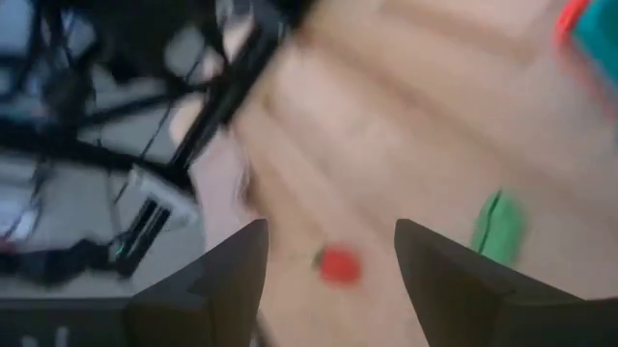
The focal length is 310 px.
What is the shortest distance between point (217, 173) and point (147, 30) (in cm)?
31.5

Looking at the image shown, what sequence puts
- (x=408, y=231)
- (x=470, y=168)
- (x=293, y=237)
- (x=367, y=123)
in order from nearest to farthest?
(x=408, y=231)
(x=470, y=168)
(x=367, y=123)
(x=293, y=237)

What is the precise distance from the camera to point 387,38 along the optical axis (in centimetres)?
38.0

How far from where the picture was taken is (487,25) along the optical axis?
30.7 centimetres

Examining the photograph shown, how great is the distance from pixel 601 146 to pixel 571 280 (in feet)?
0.337

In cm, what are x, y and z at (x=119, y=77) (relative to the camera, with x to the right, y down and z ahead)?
(-13.8, -7.2, 22.9)

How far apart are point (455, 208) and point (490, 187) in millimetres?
35

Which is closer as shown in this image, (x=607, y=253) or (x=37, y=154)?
(x=607, y=253)

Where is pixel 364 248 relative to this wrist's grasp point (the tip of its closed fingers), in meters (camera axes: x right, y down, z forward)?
(0.052, 0.060, 0.228)

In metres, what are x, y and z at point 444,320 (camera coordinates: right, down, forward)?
(0.034, 0.036, 0.076)

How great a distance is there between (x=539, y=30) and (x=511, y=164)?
0.125 metres

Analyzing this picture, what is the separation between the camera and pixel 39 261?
565mm

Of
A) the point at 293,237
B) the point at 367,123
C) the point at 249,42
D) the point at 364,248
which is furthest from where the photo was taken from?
the point at 249,42

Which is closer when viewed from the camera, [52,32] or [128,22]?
[128,22]

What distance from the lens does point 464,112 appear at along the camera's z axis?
0.993 feet

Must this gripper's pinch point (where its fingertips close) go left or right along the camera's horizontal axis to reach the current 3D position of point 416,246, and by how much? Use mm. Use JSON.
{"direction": "right", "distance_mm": 21}

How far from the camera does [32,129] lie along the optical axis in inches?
15.81

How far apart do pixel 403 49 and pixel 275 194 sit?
24.6cm

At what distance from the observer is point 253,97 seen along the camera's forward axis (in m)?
0.524

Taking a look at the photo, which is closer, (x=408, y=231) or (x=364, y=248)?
(x=408, y=231)

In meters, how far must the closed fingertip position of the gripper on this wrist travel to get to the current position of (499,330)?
0.058

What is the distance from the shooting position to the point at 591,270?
8.77 inches

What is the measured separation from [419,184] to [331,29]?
0.266 m

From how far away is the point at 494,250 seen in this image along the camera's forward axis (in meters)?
0.242

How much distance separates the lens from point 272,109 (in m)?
0.487

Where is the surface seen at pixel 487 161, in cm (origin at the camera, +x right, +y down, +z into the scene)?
(16.3, -1.3, 28.1)

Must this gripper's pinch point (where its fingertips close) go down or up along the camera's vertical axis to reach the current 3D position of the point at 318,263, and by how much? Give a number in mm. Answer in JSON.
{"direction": "down", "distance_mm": 75}
